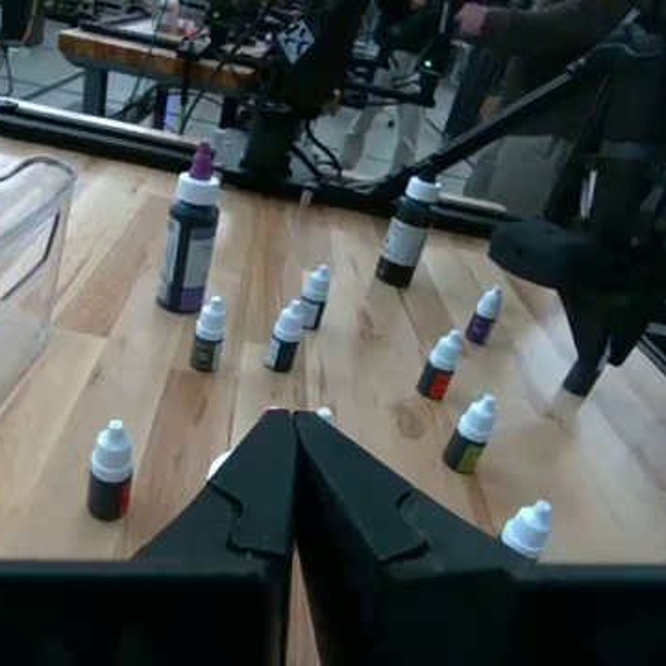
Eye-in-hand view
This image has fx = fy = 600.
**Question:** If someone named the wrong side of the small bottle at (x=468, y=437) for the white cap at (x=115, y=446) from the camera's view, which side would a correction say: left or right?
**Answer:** left

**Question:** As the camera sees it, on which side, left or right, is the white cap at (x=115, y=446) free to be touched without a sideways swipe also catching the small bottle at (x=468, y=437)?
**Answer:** left

